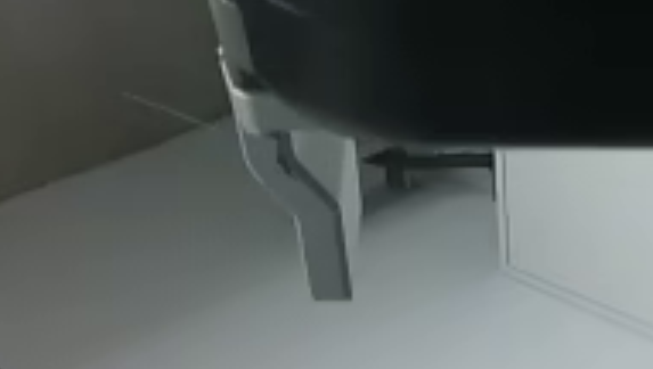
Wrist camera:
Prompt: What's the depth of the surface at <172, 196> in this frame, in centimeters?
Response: ~238.0 centimeters

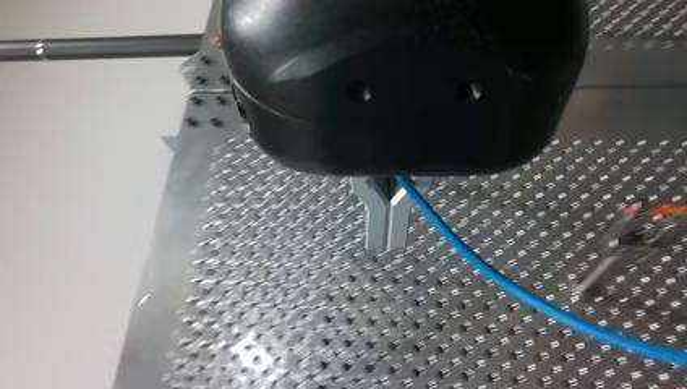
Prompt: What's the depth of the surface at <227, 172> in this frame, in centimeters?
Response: ~53.0 centimeters

